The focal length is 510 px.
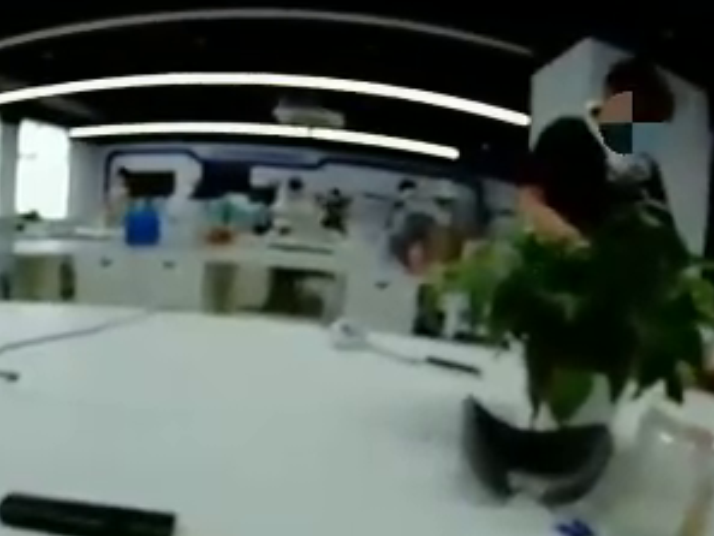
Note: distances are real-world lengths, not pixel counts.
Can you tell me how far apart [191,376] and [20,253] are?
2407mm

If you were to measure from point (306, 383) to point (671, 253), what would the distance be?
1.756 ft

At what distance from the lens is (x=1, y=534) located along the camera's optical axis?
0.904ft

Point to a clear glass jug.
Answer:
(664, 486)

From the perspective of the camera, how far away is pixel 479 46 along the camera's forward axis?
3.609m

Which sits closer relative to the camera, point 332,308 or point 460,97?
point 332,308

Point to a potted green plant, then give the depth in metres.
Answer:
(582,349), 0.501 metres

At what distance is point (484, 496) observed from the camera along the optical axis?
47.0cm

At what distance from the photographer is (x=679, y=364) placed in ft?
1.510

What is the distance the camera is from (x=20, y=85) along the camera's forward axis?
3.886 metres

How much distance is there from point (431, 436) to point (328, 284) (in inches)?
96.83

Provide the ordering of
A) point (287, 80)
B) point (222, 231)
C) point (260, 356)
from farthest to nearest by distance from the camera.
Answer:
point (287, 80), point (222, 231), point (260, 356)

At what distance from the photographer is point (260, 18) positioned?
344.3 cm

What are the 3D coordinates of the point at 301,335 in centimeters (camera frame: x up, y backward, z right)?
(-14.1, -104.9, -11.5)

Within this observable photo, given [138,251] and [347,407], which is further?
[138,251]

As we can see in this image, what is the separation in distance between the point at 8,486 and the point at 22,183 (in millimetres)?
4966

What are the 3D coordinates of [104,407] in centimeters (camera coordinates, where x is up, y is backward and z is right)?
(-16.3, -54.9, -30.7)

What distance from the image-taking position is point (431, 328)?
8.747 feet

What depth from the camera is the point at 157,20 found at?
10.971ft
